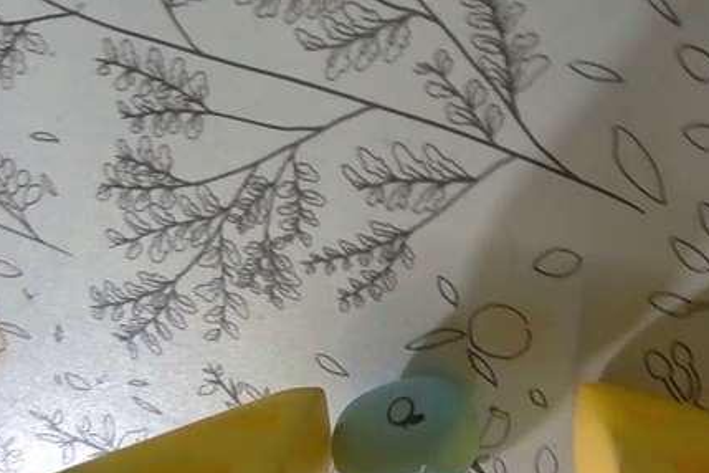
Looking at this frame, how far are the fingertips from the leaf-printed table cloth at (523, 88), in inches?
1.9
